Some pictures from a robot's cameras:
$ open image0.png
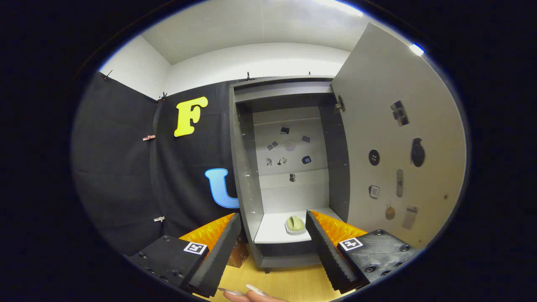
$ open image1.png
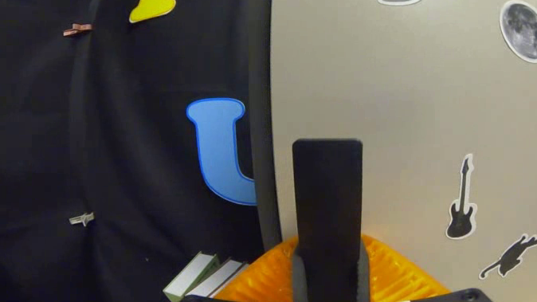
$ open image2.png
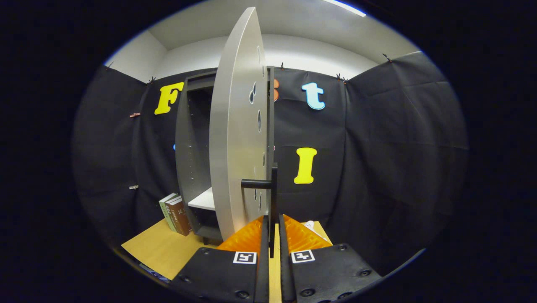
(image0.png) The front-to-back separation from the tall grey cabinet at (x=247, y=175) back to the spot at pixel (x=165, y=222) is 224 mm.
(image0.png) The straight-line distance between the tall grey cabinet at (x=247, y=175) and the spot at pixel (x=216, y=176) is 374 mm.
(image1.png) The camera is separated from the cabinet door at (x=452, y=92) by 109 mm.
